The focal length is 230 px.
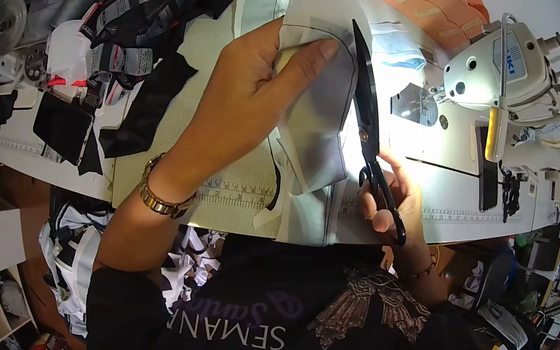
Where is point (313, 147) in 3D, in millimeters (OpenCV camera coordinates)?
(32, -27, 214)

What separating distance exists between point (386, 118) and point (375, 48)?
0.106 metres

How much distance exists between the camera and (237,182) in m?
0.251

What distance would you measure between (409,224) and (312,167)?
12.0cm

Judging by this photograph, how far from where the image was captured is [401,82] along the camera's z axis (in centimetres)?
27.9

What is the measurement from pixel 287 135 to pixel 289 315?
6.74 inches

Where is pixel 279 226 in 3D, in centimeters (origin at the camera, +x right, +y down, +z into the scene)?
(-0.1, 6.0, 25.8)

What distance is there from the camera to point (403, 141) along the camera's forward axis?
0.281 metres

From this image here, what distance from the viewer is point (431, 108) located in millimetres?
285

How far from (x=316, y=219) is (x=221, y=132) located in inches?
6.68

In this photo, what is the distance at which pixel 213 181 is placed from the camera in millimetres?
248

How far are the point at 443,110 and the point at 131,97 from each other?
46.6cm

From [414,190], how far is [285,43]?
187 millimetres

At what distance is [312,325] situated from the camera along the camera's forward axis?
181mm

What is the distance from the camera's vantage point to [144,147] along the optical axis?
0.745ft

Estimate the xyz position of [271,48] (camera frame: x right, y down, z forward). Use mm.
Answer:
(-5, -72, 114)

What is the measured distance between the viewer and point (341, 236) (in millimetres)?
267

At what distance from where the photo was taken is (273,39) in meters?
0.111
